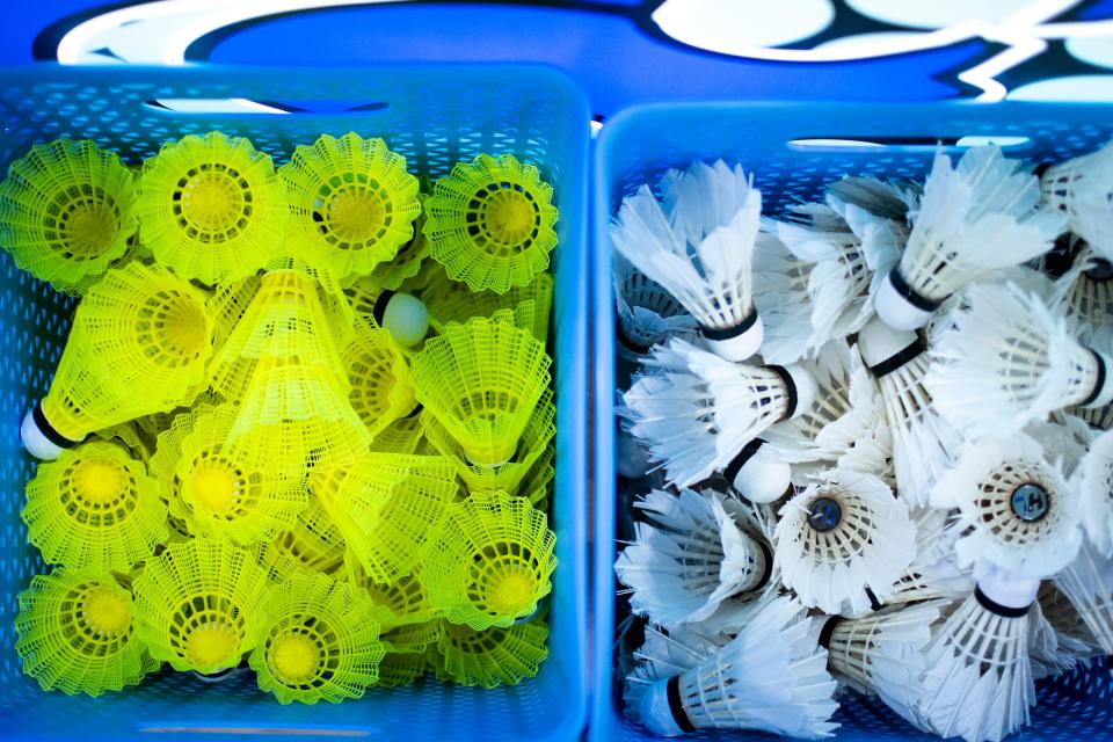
[request] Guess how far the yellow plastic shuttlecock at [122, 358] is from the lens. Use millimeters. Tell me briefly.
[reply] Close to 584 mm.
[request] Guess how far the white feather shuttlecock at [699, 248] is from the lens. Use millimeters. Tell me briefly.
[reply] Close to 537 mm.
[request] Guess how far the spot at pixel [328, 300] is from the lens. Use millimeters. Tell me briefly.
[reply] Close to 590 mm.
[request] Guess how far the spot at pixel [400, 553] is from the lens. Use millimeters. Tell me briefly.
[reply] Close to 588 mm.
[request] Guess how far the spot at pixel [428, 248] is from the lens. Use millimeters. Tell me briefly.
[reply] Close to 604 mm.
[request] Guess how far the spot at pixel [361, 240] is from the lens. Use millimeters. Tell me briefly.
[reply] Close to 587 mm.
